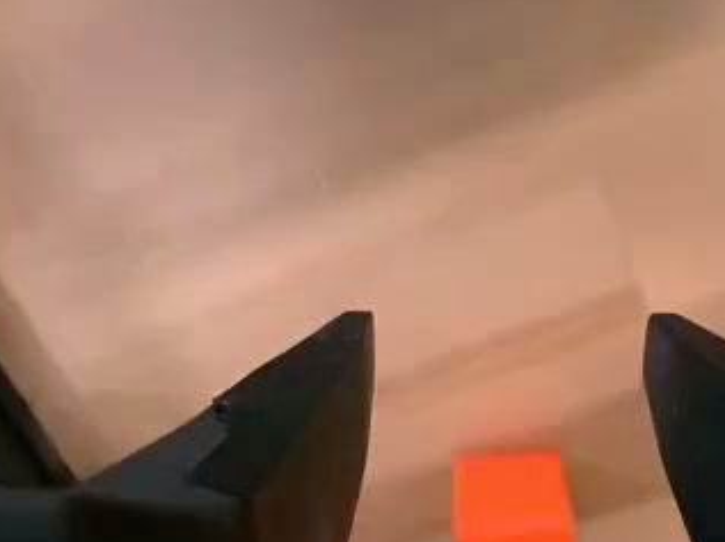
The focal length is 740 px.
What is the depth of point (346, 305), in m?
0.203
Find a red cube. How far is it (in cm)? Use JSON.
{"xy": [513, 531], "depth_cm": 19.3}
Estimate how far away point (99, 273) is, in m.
0.200
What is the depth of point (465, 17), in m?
0.179
